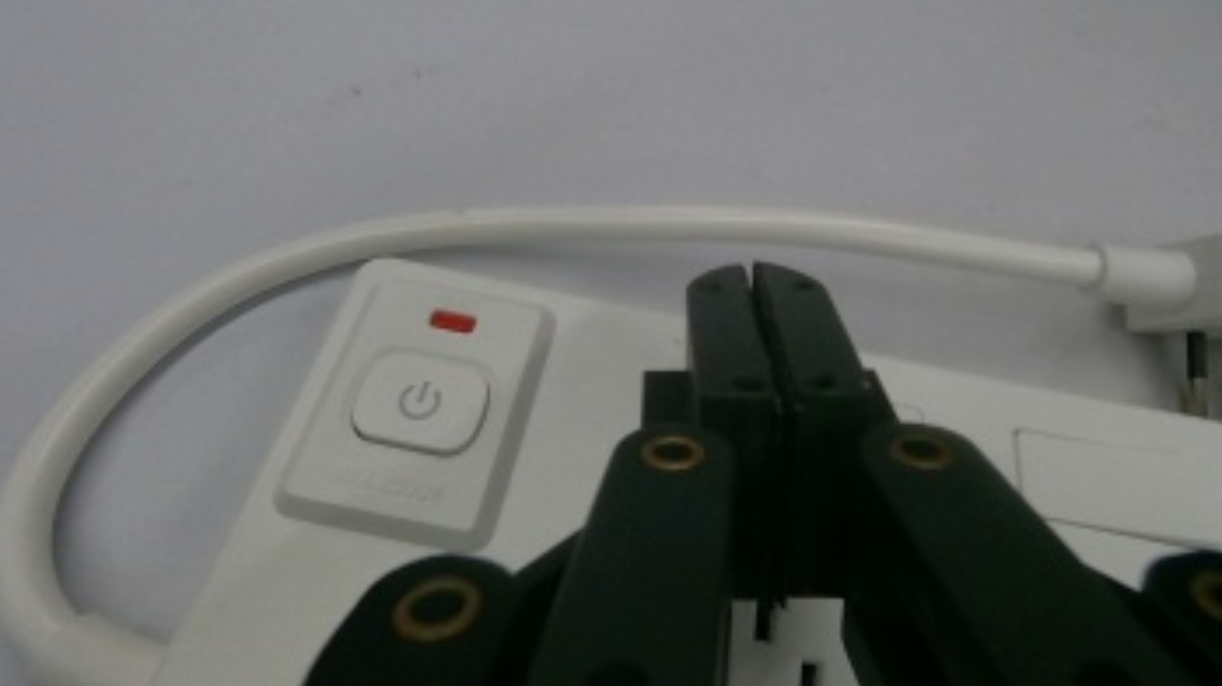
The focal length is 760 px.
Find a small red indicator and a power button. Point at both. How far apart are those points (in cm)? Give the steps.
Small red indicator: pixel (449, 320), depth ≈ 11.5 cm
Power button: pixel (425, 393), depth ≈ 10.8 cm
Difference across the image ≈ 1.0 cm
Depth difference = 11.5 - 10.8 = 0.7 cm
Straight-line distance = √(difference across the image² + depth difference²) = √(1.0² + 0.7²) = 1.2 cm
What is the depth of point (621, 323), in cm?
12.0
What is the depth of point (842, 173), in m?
0.177
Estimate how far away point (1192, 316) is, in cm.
13.9
